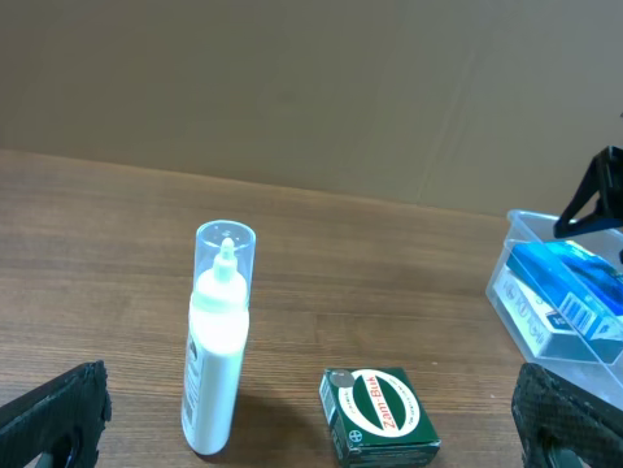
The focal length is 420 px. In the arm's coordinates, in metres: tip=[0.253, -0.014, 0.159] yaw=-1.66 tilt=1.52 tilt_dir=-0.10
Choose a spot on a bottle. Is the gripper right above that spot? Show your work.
Bottle: pixel (225, 248)
Where the gripper would land: below the picture
Error right in the picture ≈ -0.034 m
Error up in the picture ≈ 0.100 m
Picture right, in the arm's axes = (cos(yaw), sin(yaw)) = (cos(-1.66), sin(-1.66)) = (-0.089, -0.996)
Picture up, in the arm's axes = (-sin(yaw), cos(yaw)) = (0.996, -0.089)
Move = error right × picture right + error up × picture up = -0.034 × (-0.089, -0.996) + 0.100 × (0.996, -0.089) = (0.103, 0.025) m
Target = tip + move = (0.253, -0.014) + (0.103, 0.025) = (0.356, 0.011) m
Length of the move = √(0.103² + 0.025²) = 0.106 m
Lined up (within 0.02 m)? 0.106 ≥ 0.02, so no
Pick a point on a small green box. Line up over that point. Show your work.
Small green box: pixel (383, 434)
Where the gripper would land: below the picture
Error right in the picture ≈ 0.074 m
Error up in the picture ≈ 0.101 m
Picture right, in the arm's axes = (cos(yaw), sin(yaw)) = (cos(-1.66), sin(-1.66)) = (-0.089, -0.996)
Picture up, in the arm's axes = (-sin(yaw), cos(yaw)) = (0.996, -0.089)
Move = error right × picture right + error up × picture up = 0.074 × (-0.089, -0.996) + 0.101 × (0.996, -0.089) = (0.094, -0.083) m
Target = tip + move = (0.253, -0.014) + (0.094, -0.083) = (0.347, -0.097) m
Length of the move = √(0.094² + (-0.083)²) = 0.125 m
Already lined up (within 0.02 m)? 0.125 ≥ 0.02, so no
